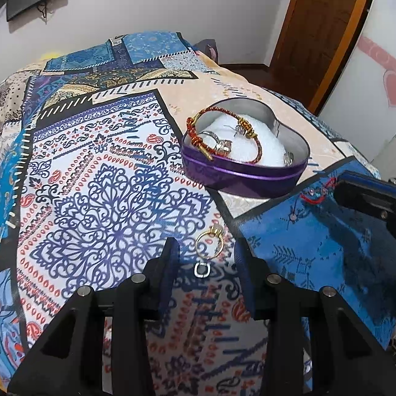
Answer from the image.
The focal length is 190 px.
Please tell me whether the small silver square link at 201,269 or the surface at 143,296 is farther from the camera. The small silver square link at 201,269.
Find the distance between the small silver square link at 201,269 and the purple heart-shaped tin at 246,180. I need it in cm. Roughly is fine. 7 centimeters.
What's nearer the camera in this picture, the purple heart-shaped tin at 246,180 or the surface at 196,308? The surface at 196,308.
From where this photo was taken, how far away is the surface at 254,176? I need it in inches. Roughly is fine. 5 inches.
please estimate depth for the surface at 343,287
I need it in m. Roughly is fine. 0.10 meters.
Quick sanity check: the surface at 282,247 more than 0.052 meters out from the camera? Yes.
